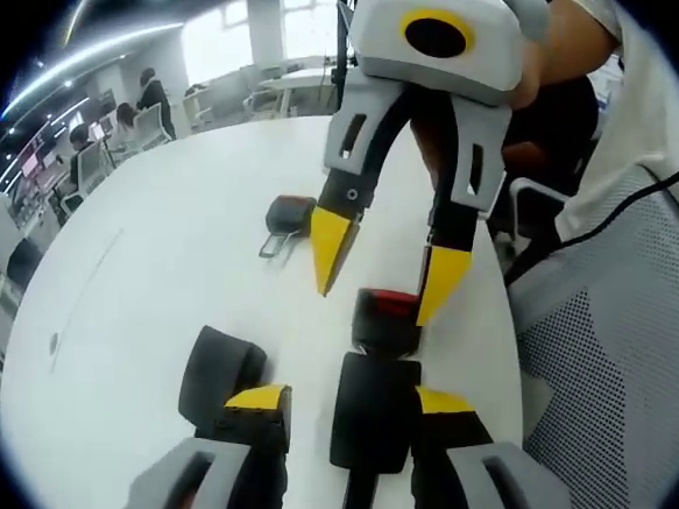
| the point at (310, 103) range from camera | 2027 mm |
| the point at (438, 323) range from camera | 186 mm |
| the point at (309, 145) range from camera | 441 mm |
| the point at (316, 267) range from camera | 143 mm |
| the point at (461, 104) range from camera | 99 mm |
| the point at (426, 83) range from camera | 99 mm |
